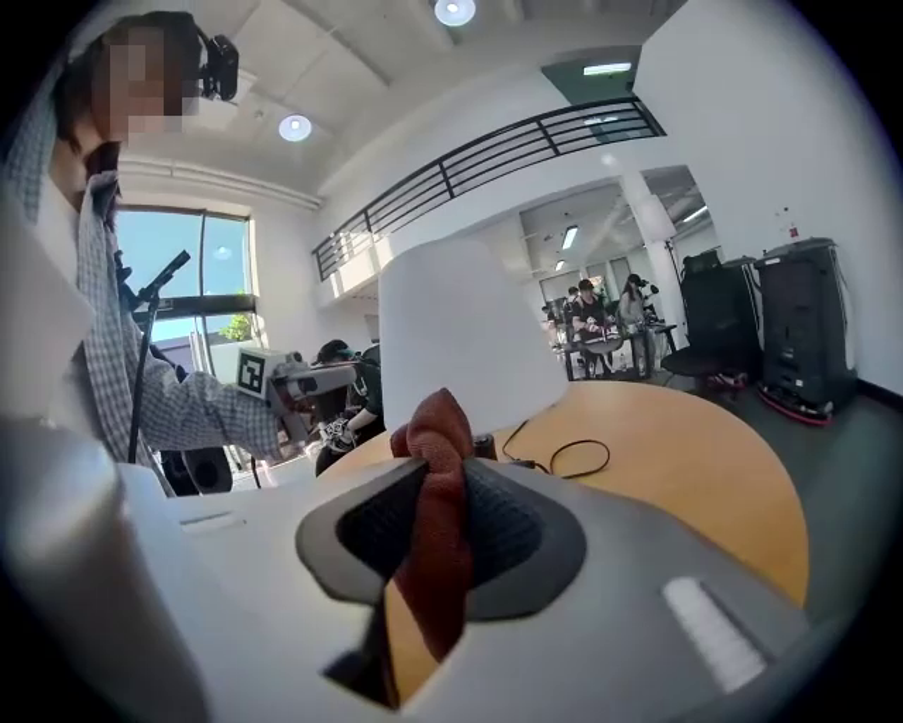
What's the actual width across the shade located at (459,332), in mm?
154
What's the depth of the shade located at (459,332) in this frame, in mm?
166
